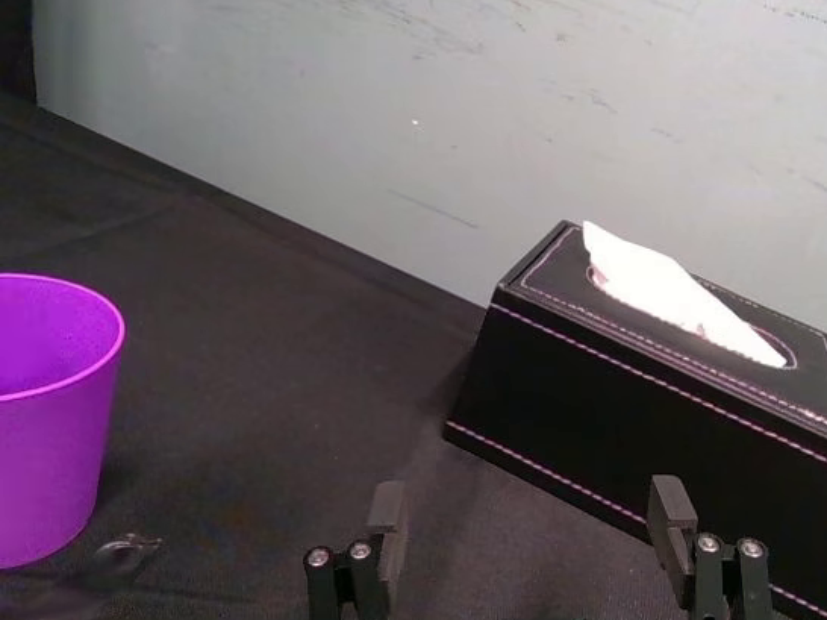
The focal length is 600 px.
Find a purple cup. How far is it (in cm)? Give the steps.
Position in the image: (62, 332)
Endpoints: (62, 281), (62, 546)
Size in pixels = 546 − 281 = 265 px
True size ≈ 9.1 cm
Distance from the camera = focal length × true size / size in pixels = 600 × 9.1 / 265 = 20.6 cm
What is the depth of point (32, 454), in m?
0.169
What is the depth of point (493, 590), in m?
0.245
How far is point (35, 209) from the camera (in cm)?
37.6
